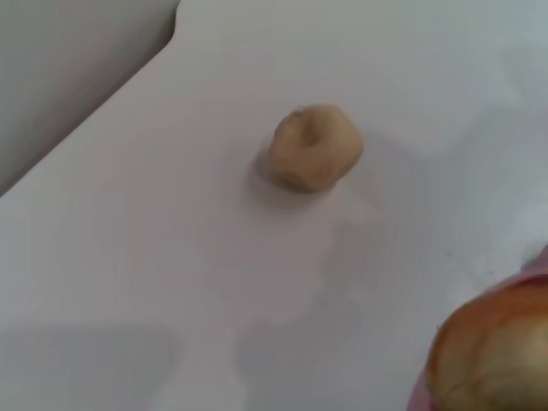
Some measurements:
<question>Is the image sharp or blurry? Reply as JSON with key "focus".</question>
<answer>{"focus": "blurry"}</answer>
<question>Work out how far the small beige bun at column 315, row 148 is from the camera's viewpoint. I need it in inches.</question>
<answer>13</answer>
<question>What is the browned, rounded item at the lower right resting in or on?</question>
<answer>Something pink, perhaps a dish</answer>
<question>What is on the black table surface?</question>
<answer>The surface is white, not black; a small beige lump is on it.</answer>
<question>Please tell me whether the point at column 223, row 16 or the point at column 81, row 205 is farther from the camera.</question>
<answer>point at column 223, row 16</answer>
<question>Checking: how far is the point at column 134, row 387 from my camera right now in inches?</question>
<answer>11</answer>
